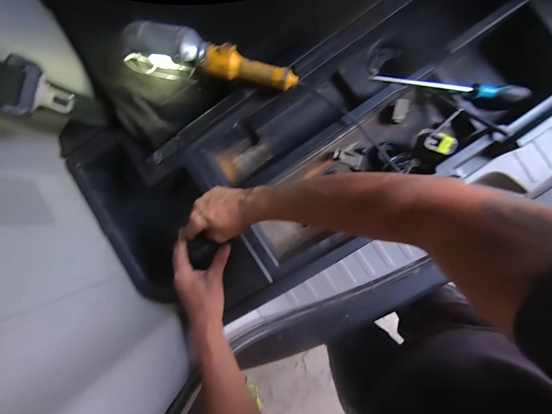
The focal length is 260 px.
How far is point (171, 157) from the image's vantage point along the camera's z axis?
503mm

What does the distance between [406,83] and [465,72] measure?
0.15 metres

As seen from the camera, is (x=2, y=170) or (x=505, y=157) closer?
(x=2, y=170)

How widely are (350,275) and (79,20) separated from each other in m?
0.78

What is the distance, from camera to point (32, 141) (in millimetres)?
478

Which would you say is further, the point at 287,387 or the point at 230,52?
the point at 287,387

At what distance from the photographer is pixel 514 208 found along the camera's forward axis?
0.19 meters

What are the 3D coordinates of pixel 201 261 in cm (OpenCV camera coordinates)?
(-12.6, 9.3, 44.9)

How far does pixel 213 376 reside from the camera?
0.37 m

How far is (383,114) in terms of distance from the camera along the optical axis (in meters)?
0.54

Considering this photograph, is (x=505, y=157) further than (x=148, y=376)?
Yes

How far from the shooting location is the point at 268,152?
0.56 meters

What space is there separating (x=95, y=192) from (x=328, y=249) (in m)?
0.46

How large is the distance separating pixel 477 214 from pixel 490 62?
0.49 m

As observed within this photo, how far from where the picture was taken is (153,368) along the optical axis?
361 mm

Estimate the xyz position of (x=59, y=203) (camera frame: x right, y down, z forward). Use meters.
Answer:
(-0.381, -0.006, 0.465)

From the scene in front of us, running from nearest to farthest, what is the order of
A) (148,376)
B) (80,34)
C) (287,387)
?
(148,376), (80,34), (287,387)

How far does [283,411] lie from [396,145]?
4.475 feet

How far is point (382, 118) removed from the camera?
53.7cm

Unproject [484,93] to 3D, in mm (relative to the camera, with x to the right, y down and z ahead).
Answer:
(381, -208, 482)

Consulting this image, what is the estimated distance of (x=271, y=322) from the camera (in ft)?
1.80

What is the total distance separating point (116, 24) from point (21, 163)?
1.310 feet

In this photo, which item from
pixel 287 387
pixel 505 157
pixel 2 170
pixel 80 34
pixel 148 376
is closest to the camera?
pixel 148 376
